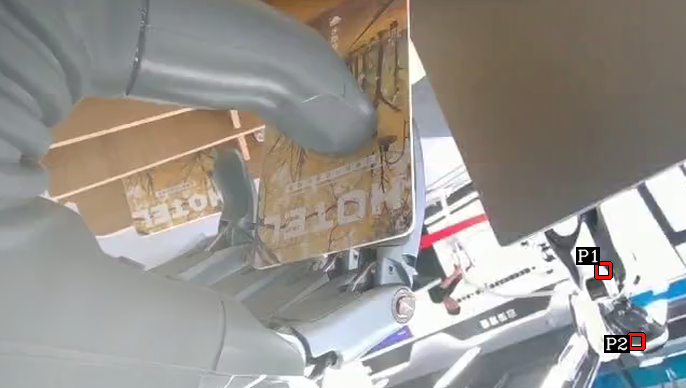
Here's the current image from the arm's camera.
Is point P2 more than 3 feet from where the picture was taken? yes
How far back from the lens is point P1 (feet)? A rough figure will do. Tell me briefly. About 6 feet from the camera.
